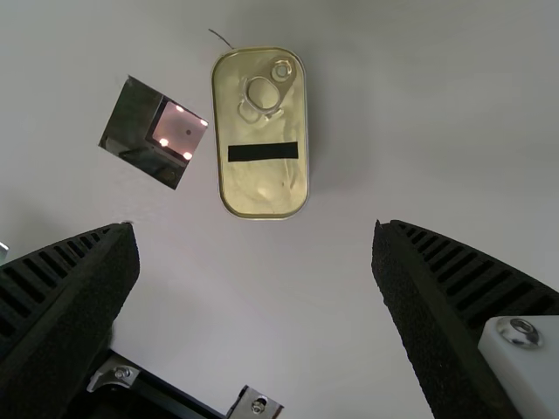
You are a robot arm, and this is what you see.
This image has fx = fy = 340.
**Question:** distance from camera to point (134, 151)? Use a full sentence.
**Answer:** From where the picture was taken, point (134, 151) is about 26.6 cm away.

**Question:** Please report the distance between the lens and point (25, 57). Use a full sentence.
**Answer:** Relative to the camera, point (25, 57) sits at a depth of 26.2 cm.

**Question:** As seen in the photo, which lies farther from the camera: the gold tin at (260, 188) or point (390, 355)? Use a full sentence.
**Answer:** Of the gold tin at (260, 188) and point (390, 355), the more distant from the viewpoint is point (390, 355).

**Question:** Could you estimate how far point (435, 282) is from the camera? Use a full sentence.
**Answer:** From the lens, point (435, 282) is about 8.3 cm away.

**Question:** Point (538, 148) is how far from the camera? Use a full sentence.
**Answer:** Looking through the camera, point (538, 148) is about 23.0 cm away.

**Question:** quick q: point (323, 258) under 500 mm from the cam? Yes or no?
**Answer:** Yes.

